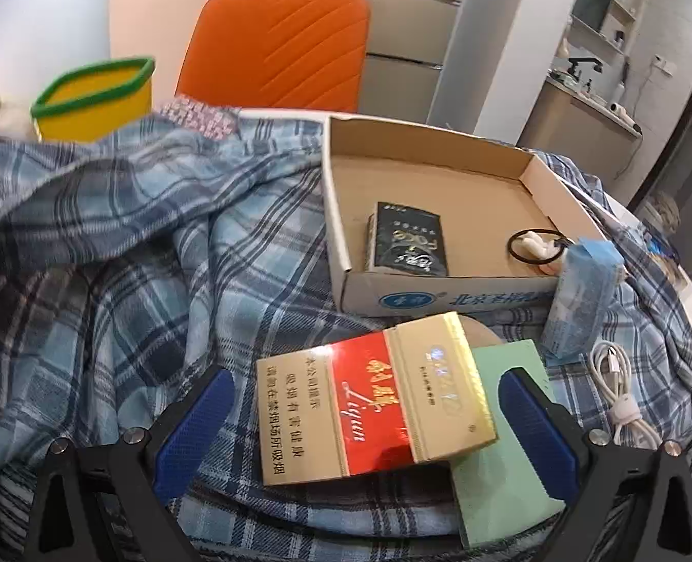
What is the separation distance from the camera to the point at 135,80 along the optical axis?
7.66 inches

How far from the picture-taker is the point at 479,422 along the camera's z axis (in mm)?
94

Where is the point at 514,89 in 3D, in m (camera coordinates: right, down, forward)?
(0.650, -0.751, 0.936)

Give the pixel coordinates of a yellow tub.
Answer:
(94, 99)

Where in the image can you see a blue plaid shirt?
(109, 243)

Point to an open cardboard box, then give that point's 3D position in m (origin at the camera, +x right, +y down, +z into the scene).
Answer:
(335, 202), at (-0.006, -0.044, 0.173)

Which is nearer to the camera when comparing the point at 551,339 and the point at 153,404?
the point at 153,404

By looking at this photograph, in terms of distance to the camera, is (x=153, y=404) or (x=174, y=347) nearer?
(x=153, y=404)

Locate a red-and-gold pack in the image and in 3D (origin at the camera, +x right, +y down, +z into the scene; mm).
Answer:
(376, 402), at (11, 44, 108)

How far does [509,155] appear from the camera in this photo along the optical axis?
29.5 centimetres

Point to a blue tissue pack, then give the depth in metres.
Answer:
(581, 294), 0.143 metres

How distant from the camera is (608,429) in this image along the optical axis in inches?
5.31

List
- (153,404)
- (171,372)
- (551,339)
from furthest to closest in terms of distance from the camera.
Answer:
(551,339) → (171,372) → (153,404)

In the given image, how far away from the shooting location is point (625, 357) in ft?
0.551

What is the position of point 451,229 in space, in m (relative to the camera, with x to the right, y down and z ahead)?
(0.084, -0.041, 0.238)

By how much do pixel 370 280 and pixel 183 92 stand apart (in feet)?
1.996

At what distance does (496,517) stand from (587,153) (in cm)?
172.8

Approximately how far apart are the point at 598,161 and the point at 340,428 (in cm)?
185.2

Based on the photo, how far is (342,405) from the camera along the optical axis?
4.35 inches

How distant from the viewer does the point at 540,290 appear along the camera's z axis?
0.171 m

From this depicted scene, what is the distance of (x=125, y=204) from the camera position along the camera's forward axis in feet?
0.486

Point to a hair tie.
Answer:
[532, 245]

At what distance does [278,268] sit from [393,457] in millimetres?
132
